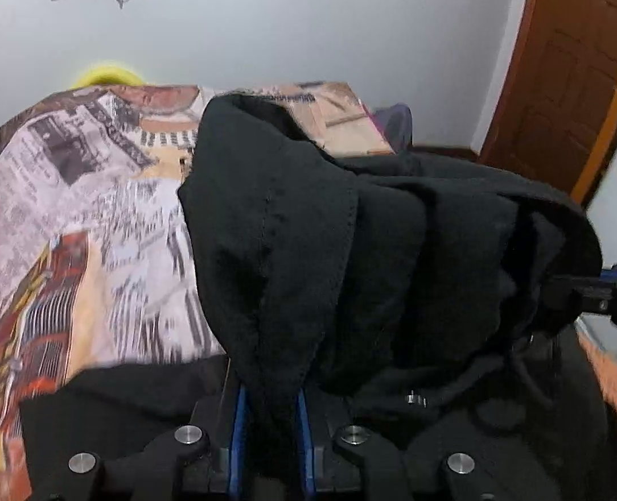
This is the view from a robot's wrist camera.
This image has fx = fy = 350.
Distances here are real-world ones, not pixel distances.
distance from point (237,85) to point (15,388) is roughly 134.2 cm
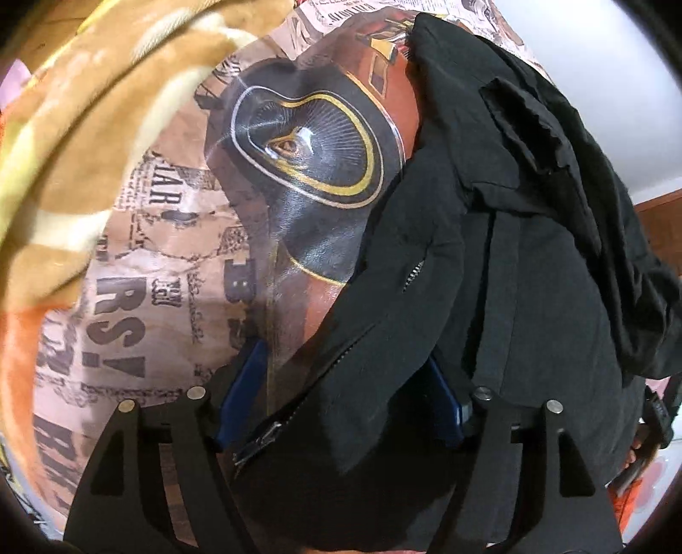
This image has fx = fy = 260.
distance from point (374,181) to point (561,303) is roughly 12.7 cm
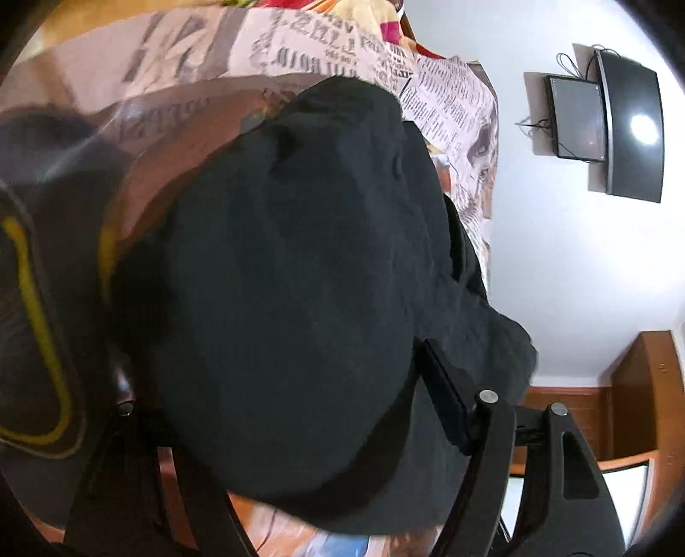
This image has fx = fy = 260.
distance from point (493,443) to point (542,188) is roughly 141.4 cm
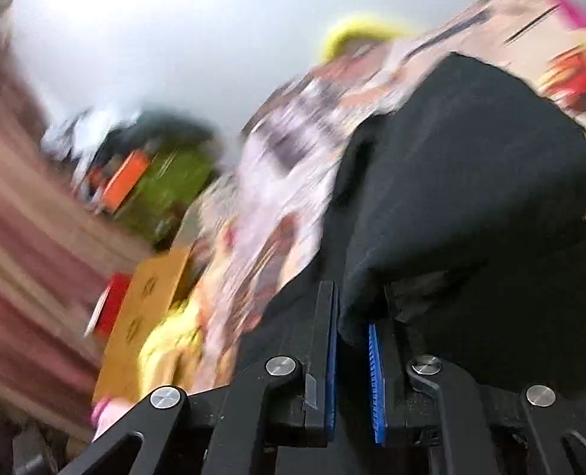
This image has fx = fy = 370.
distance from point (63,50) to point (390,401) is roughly 226.5 cm
